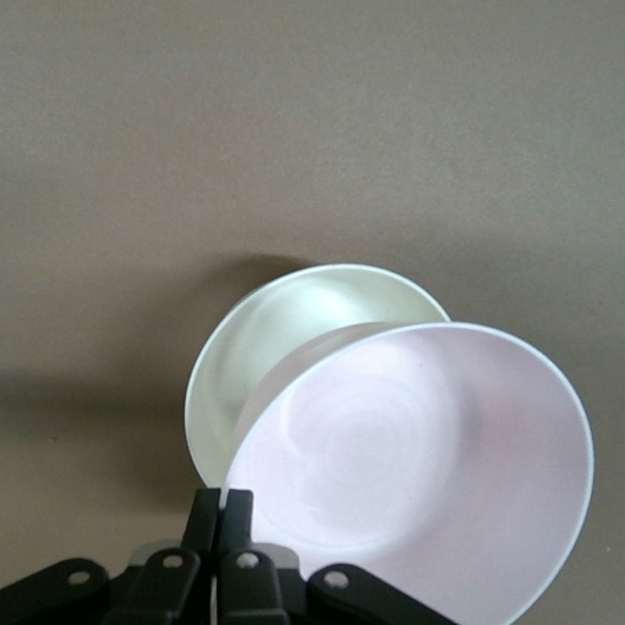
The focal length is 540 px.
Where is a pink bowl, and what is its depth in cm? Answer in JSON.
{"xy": [434, 472], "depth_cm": 19.7}
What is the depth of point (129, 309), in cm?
23.2
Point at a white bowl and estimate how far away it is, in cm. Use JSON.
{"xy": [267, 346], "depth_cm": 24.5}
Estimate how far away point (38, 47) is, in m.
0.200
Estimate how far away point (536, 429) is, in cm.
17.3
